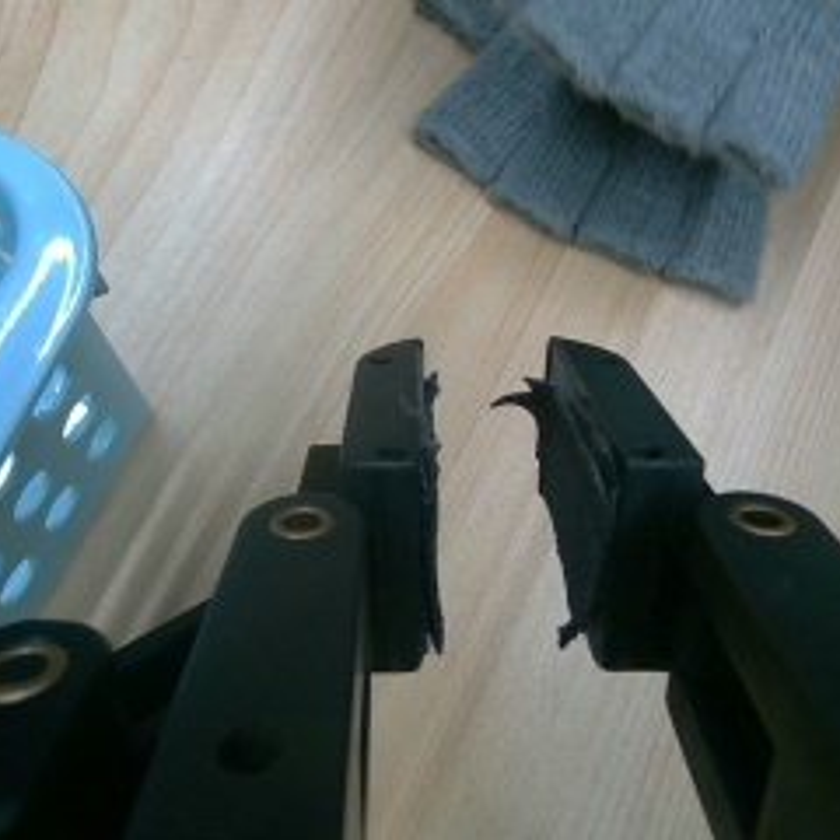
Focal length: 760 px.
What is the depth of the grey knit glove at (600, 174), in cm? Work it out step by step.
Physical size ≈ 9.3 cm
Edges: (461, 81), (754, 278)
Size in pixels = √((754 − 461)² + (278 − 81)²) = 353 px
Depth = focal length × physical size ÷ size in pixels = 760 × 9.3 ÷ 353 = 20.0 cm
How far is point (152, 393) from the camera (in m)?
0.17
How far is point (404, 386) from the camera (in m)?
0.10
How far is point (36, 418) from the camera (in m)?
0.12
